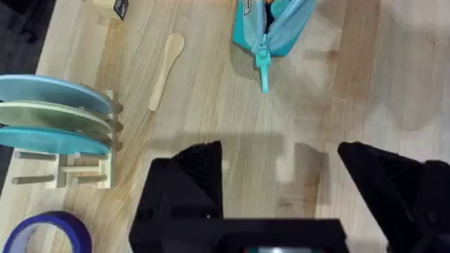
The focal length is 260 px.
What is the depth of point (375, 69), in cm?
33.7
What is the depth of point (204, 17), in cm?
35.6
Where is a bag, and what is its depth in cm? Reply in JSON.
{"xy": [268, 39], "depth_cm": 29.1}
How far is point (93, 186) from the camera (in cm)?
33.6
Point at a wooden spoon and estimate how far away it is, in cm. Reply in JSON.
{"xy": [174, 46], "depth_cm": 34.9}
